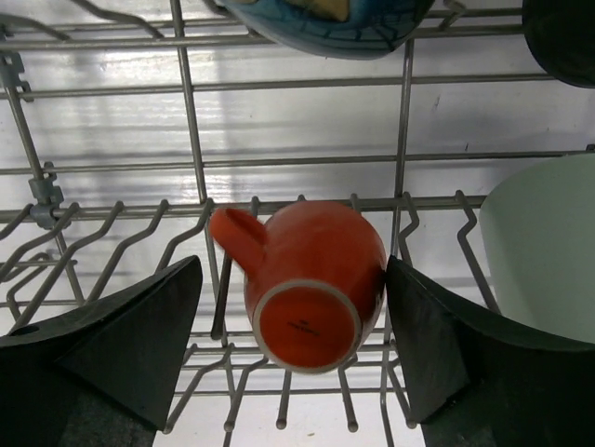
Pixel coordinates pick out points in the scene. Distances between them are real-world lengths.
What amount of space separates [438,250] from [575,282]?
10.8 centimetres

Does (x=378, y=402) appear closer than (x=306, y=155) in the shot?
No

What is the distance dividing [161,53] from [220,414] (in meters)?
0.303

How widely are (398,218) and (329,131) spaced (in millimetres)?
64

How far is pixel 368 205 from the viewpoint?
0.674 feet

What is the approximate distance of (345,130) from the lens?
21.1cm

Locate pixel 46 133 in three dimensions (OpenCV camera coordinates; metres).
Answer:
(-0.158, -0.053, 0.220)

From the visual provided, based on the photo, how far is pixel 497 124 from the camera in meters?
0.206

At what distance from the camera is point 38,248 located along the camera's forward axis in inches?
9.96

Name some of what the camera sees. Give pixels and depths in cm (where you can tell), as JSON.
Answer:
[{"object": "small orange cup", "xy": [307, 279], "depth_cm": 11.5}, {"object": "dish rack", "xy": [104, 229]}, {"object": "dark cream-lined bowl", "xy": [325, 23], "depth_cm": 10.4}, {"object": "dark rounded dish", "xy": [562, 37], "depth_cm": 14.0}, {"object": "pale green cup", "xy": [544, 242], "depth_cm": 15.4}]

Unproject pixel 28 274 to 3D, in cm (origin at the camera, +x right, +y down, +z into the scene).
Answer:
(-20.5, 3.9, 26.7)

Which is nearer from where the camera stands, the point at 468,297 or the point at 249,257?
the point at 249,257

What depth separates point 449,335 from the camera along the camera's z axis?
82 millimetres

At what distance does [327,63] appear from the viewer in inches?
7.51

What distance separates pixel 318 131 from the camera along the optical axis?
21.3 centimetres

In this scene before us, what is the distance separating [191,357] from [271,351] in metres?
0.208

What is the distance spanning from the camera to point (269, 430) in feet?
1.130

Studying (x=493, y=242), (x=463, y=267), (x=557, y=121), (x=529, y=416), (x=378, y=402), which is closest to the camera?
(x=529, y=416)
